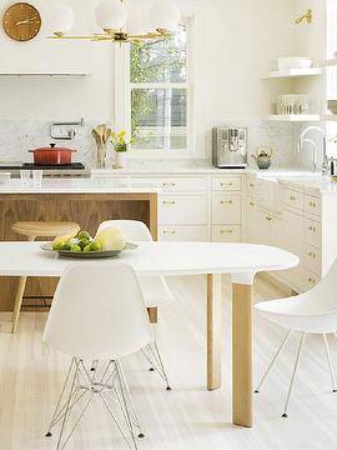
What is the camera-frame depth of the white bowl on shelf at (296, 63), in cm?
685.5
